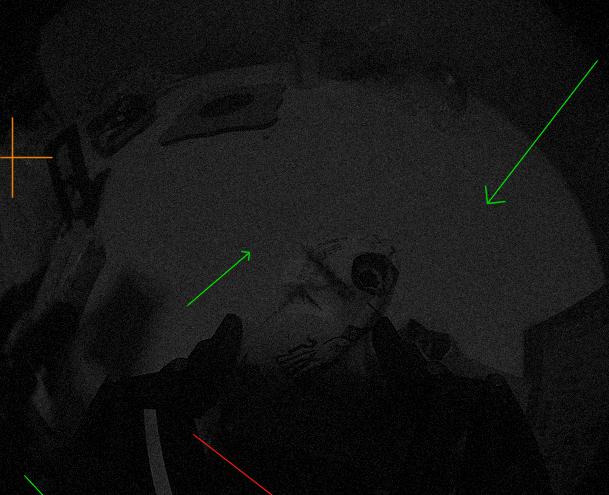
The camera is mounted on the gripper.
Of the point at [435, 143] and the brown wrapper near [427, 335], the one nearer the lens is the brown wrapper near [427, 335].
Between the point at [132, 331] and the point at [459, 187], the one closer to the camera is the point at [132, 331].
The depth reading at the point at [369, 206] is 19.4 cm.
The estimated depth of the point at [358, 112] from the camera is 28.2 cm.
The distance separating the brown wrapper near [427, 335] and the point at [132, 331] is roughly 21.8 cm.
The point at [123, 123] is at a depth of 27.2 cm.
